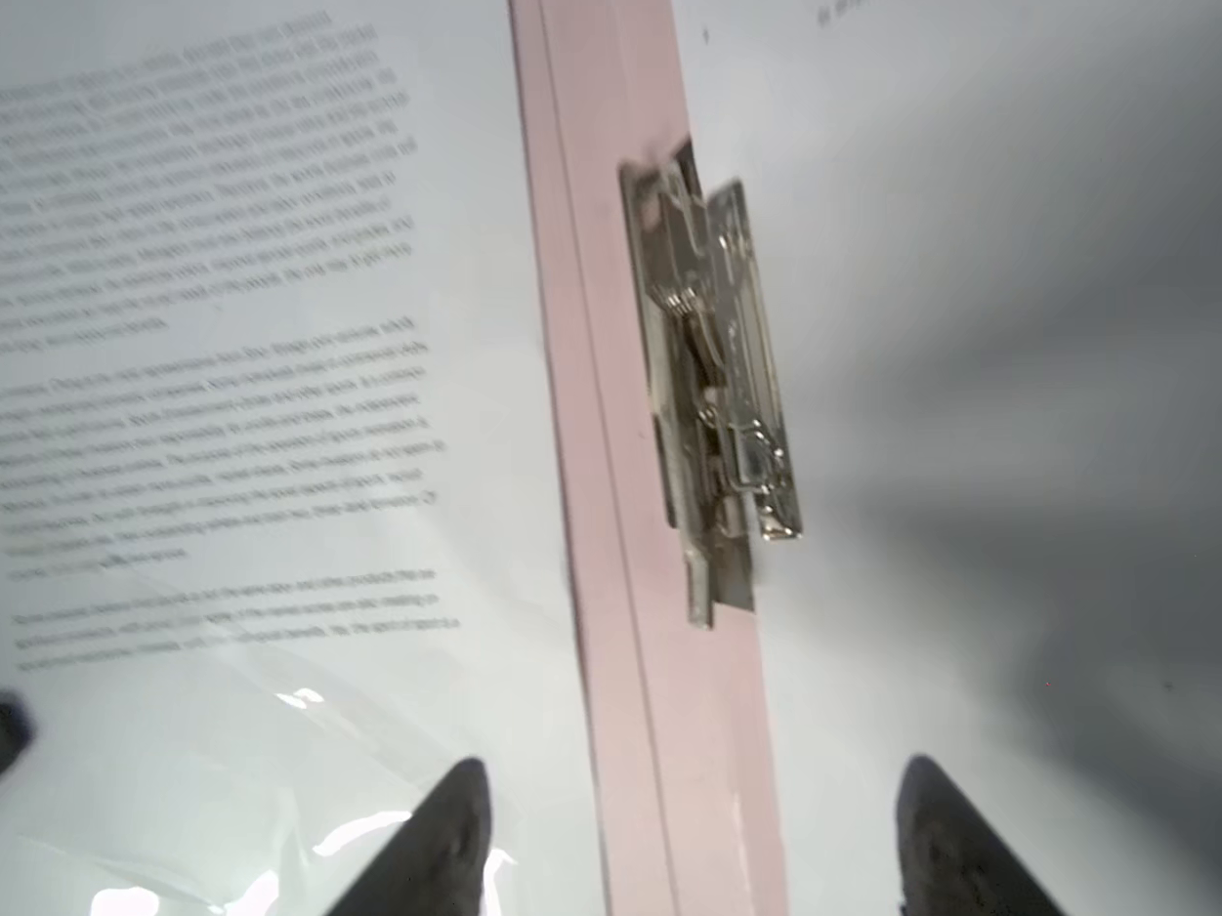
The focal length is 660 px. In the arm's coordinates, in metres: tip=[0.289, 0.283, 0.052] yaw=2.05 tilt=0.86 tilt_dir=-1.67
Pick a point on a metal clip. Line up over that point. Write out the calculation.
Metal clip: pixel (688, 233)
Where the gripper would land: (840, 702)
Gap right in the image ≈ -0.035 m
Gap up in the image ≈ 0.086 m
Image right, in the arm's axes = (cos(yaw), sin(yaw)) = (cos(2.05), sin(2.05)) = (-0.461, 0.887)
Image up, in the arm's axes = (-sin(yaw), cos(yaw)) = (-0.887, -0.461)
Move = gap right · image right + gap up · image up = -0.035 · (-0.461, 0.887) + 0.086 · (-0.887, -0.461) = (-0.060, -0.071) m
Target = tip + move = (0.289, 0.283) + (-0.060, -0.071) = (0.229, 0.212) m
Distance to move = √((-0.060)² + (-0.071)²) = 0.093 m
Lined up before moving (within 0.02 m)? 0.093 ≥ 0.02, so no
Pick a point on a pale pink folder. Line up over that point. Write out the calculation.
Pale pink folder: pixel (675, 682)
Where the gripper would land: (840, 702)
Gap right in the image ≈ -0.044 m
Gap up in the image ≈ -0.009 m (measured in the arm's xy plane; from this camera angle, the point appears above the landing spot)
Image right, in the arm's axes = (cos(yaw), sin(yaw)) = (cos(2.05), sin(2.05)) = (-0.461, 0.887)
Image up, in the arm's axes = (-sin(yaw), cos(yaw)) = (-0.887, -0.461)
Move = gap right · image right + gap up · image up = -0.044 · (-0.461, 0.887) + (-0.009) · (-0.887, -0.461) = (0.028, -0.035) m
Target = tip + move = (0.289, 0.283) + (0.028, -0.035) = (0.317, 0.248) m
Distance to move = √(0.028² + (-0.035)²) = 0.045 m
Lined up before moving (within 0.02 m)? 0.045 ≥ 0.02, so no
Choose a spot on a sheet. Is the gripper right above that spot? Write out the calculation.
Sheet: pixel (213, 498)
Where the gripper would land: (840, 702)
Gap right in the image ≈ -0.177 m
Gap up in the image ≈ 0.026 m
Image right, in the arm's axes = (cos(yaw), sin(yaw)) = (cos(2.05), sin(2.05)) = (-0.461, 0.887)
Image up, in the arm's axes = (-sin(yaw), cos(yaw)) = (-0.887, -0.461)
Move = gap right · image right + gap up · image up = -0.177 · (-0.461, 0.887) + 0.026 · (-0.887, -0.461) = (0.059, -0.169) m
Target = tip + move = (0.289, 0.283) + (0.059, -0.169) = (0.348, 0.114) m
Distance to move = √(0.059² + (-0.169)²) = 0.179 m
Lined up (within 0.02 m)? 0.179 ≥ 0.02, so no
